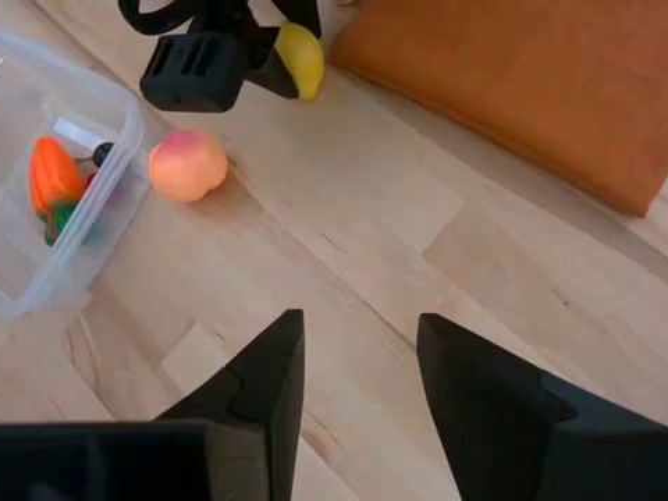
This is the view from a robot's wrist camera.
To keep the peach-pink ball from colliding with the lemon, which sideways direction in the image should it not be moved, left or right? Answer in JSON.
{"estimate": "right"}

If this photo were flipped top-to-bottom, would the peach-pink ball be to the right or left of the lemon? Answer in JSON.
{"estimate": "left"}

